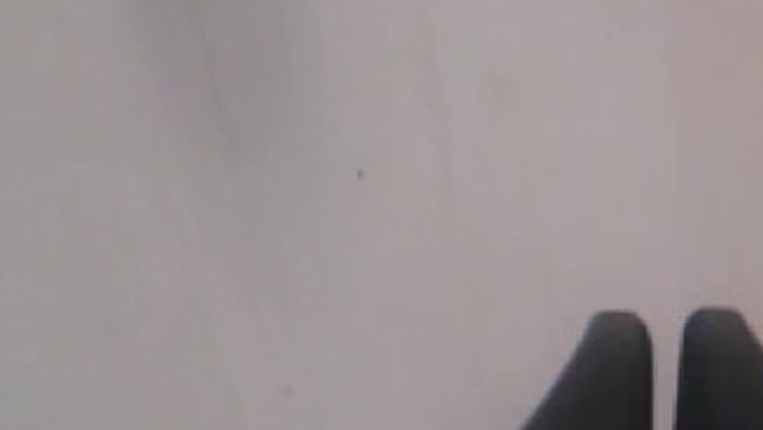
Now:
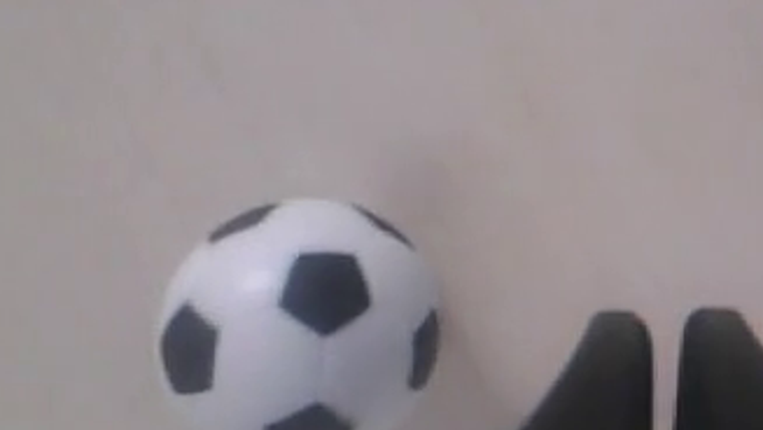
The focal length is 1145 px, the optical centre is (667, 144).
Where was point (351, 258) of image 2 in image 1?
out of view
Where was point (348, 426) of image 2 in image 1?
out of view
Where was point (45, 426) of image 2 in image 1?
out of view
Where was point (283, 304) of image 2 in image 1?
out of view
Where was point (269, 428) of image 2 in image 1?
out of view
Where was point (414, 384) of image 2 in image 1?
out of view
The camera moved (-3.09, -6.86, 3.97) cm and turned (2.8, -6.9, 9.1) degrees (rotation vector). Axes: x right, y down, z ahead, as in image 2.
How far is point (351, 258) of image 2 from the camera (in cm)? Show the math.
Same point in image 1: out of view, so can't triangulate
Estimated depth: about 14.0 cm
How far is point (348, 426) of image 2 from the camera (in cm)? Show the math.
Same point in image 1: out of view, so can't triangulate
Estimated depth: about 13.8 cm
